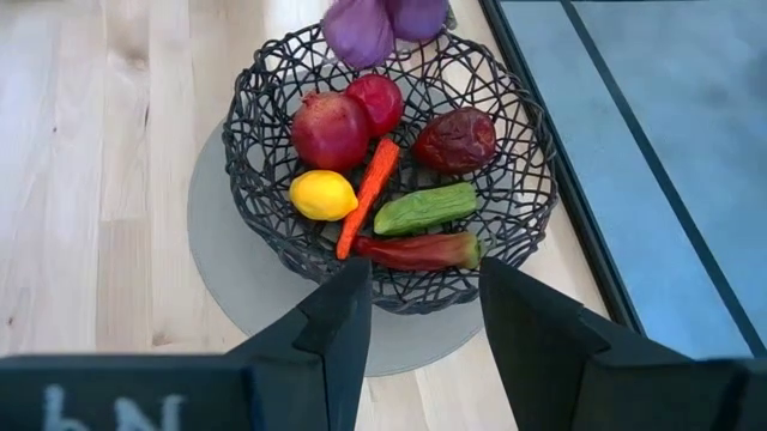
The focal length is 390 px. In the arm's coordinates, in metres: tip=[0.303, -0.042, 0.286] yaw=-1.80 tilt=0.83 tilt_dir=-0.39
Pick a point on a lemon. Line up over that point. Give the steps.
Lemon: pixel (322, 195)
Spot straight below the gripper: (339, 365)
Error right in the picture ≈ -0.028 m
Error up in the picture ≈ 0.148 m
Picture right, in the arm's axes = (cos(yaw), sin(yaw)) = (cos(-1.80), sin(-1.80)) = (-0.227, -0.974)
Picture up, in the arm's axes = (-sin(yaw), cos(yaw)) = (0.974, -0.227)
Move = error right × picture right + error up × picture up = -0.028 × (-0.227, -0.974) + 0.148 × (0.974, -0.227) = (0.151, -0.006) m
Goal = tip + move = (0.303, -0.042) + (0.151, -0.006) = (0.454, -0.048) m
Length of the move = √(0.151² + (-0.006)²) = 0.151 m
Lined up already (within 0.02 m)? 0.151 ≥ 0.02, so no
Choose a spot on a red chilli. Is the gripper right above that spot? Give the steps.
Red chilli: pixel (412, 250)
Spot straight below the gripper: (339, 365)
Error right in the picture ≈ 0.064 m
Error up in the picture ≈ 0.104 m
Picture right, in the arm's axes = (cos(yaw), sin(yaw)) = (cos(-1.80), sin(-1.80)) = (-0.227, -0.974)
Picture up, in the arm's axes = (-sin(yaw), cos(yaw)) = (0.974, -0.227)
Move = error right × picture right + error up × picture up = 0.064 × (-0.227, -0.974) + 0.104 × (0.974, -0.227) = (0.087, -0.086) m
Goal = tip + move = (0.303, -0.042) + (0.087, -0.086) = (0.390, -0.128) m
Length of the move = √(0.087² + (-0.086)²) = 0.122 m
Lined up (within 0.02 m)? 0.122 ≥ 0.02, so no
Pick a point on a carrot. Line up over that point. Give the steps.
Carrot: pixel (364, 190)
Spot straight below the gripper: (339, 365)
Error right in the picture ≈ 0.015 m
Error up in the picture ≈ 0.170 m
Picture right, in the arm's axes = (cos(yaw), sin(yaw)) = (cos(-1.80), sin(-1.80)) = (-0.227, -0.974)
Picture up, in the arm's axes = (-sin(yaw), cos(yaw)) = (0.974, -0.227)
Move = error right × picture right + error up × picture up = 0.015 × (-0.227, -0.974) + 0.170 × (0.974, -0.227) = (0.162, -0.053) m
Goal = tip + move = (0.303, -0.042) + (0.162, -0.053) = (0.465, -0.095) m
Length of the move = √(0.162² + (-0.053)²) = 0.170 m
Lined up already (within 0.02 m)? 0.170 ≥ 0.02, so no
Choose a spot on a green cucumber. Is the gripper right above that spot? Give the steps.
Green cucumber: pixel (427, 206)
Spot straight below the gripper: (339, 365)
Error right in the picture ≈ 0.080 m
Error up in the picture ≈ 0.152 m
Picture right, in the arm's axes = (cos(yaw), sin(yaw)) = (cos(-1.80), sin(-1.80)) = (-0.227, -0.974)
Picture up, in the arm's axes = (-sin(yaw), cos(yaw)) = (0.974, -0.227)
Move = error right × picture right + error up × picture up = 0.080 × (-0.227, -0.974) + 0.152 × (0.974, -0.227) = (0.130, -0.112) m
Goal = tip + move = (0.303, -0.042) + (0.130, -0.112) = (0.433, -0.154) m
Length of the move = √(0.130² + (-0.112)²) = 0.172 m
Lined up (within 0.02 m)? 0.172 ≥ 0.02, so no
